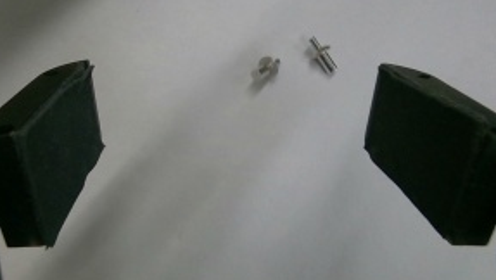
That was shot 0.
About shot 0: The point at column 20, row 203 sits 7 centimeters from the camera.
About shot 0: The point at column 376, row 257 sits 15 centimeters from the camera.
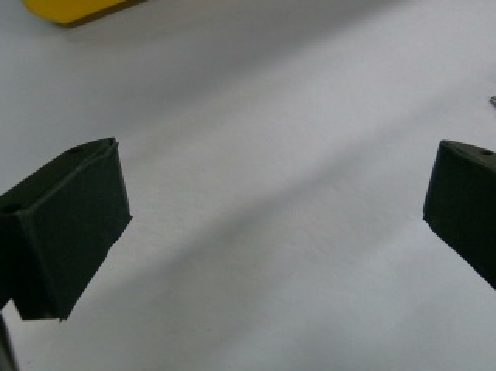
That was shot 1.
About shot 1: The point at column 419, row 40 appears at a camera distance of 19 centimeters.
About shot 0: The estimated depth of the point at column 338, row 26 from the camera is 17 centimeters.
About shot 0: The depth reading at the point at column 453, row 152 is 8 centimeters.
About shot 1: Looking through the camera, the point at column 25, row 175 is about 16 centimeters away.
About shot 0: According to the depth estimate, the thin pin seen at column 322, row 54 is 17 centimeters from the camera.
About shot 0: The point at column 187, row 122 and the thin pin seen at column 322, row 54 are 7 centimeters apart.
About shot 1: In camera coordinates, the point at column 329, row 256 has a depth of 14 centimeters.
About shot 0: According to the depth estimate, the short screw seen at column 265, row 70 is 16 centimeters from the camera.
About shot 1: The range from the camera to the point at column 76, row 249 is 7 centimeters.
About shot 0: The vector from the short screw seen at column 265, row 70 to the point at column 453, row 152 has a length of 9 centimeters.
